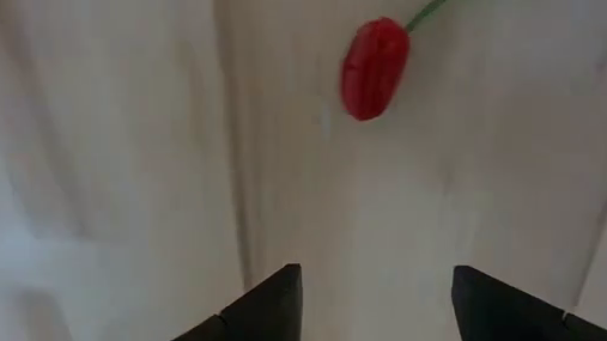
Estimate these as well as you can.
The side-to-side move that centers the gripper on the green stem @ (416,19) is thirteen millimetres right.
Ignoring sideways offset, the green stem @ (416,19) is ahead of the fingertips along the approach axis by forty millimetres.
